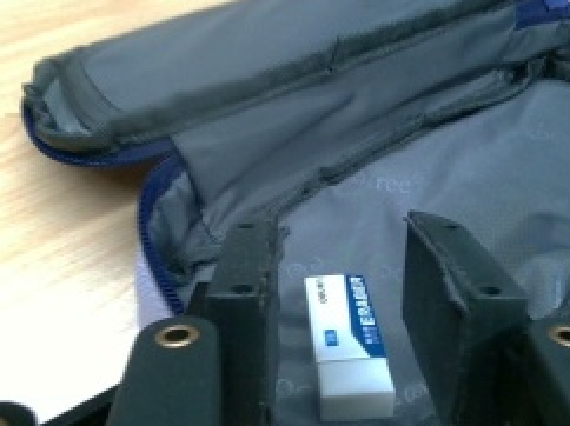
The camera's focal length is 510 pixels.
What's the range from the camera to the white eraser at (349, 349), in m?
Around 0.139 m
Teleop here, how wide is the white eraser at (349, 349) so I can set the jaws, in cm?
Around 1.9 cm
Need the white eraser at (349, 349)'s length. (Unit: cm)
Around 4.1 cm
